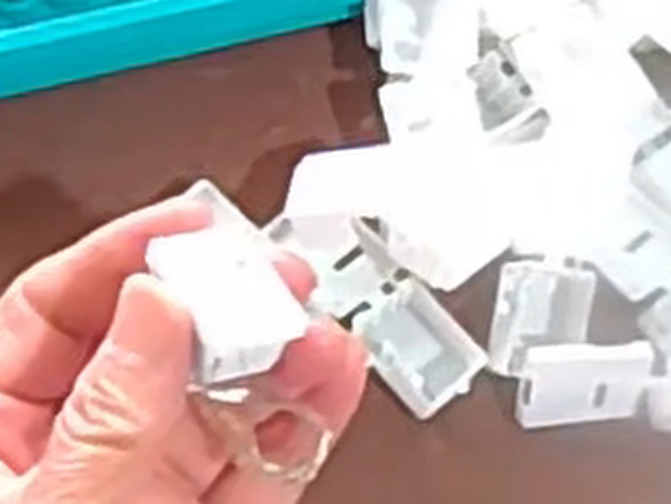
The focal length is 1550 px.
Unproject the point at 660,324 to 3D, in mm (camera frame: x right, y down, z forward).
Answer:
(72, 16, 352)

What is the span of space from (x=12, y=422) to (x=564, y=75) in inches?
5.84

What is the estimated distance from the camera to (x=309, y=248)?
0.34 metres

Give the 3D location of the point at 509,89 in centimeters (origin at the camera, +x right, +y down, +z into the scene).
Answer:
(3.9, -3.7, 36.3)

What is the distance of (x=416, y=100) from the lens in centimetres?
34.8

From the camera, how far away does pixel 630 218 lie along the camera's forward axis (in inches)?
13.96

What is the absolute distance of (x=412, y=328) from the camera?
34.7 cm

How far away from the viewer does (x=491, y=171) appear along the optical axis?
349 mm

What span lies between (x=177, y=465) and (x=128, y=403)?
0.04 m

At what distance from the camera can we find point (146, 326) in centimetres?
27.0

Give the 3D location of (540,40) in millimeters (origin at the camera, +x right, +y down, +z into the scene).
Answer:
(46, -47, 356)

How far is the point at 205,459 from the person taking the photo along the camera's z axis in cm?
31.1

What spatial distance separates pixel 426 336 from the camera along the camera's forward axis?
0.35m

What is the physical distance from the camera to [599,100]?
1.178 ft

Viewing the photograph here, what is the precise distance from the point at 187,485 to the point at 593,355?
92mm
